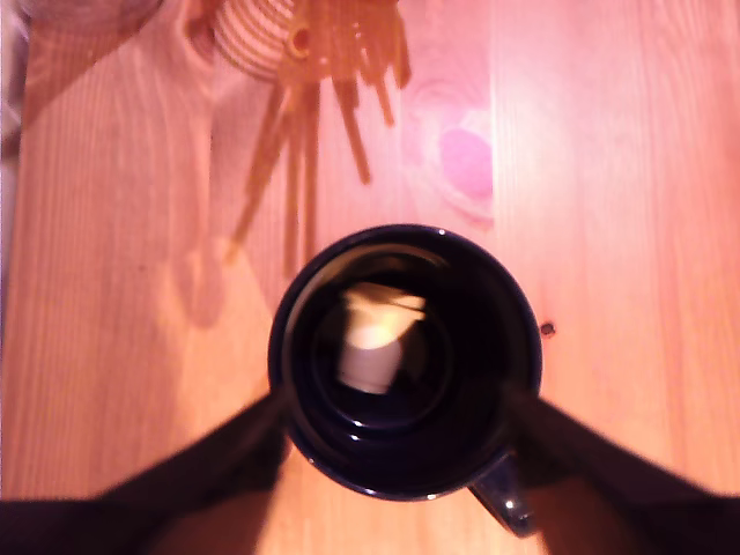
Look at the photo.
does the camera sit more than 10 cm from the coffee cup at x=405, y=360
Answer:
Yes.
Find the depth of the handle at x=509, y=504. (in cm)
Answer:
16.7 cm.
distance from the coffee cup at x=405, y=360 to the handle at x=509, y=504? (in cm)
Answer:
7.2 cm.
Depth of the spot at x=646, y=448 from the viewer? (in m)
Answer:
0.255 m.
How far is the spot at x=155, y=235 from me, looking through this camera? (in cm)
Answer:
25.2 cm.
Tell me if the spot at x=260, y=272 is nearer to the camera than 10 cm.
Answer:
No.
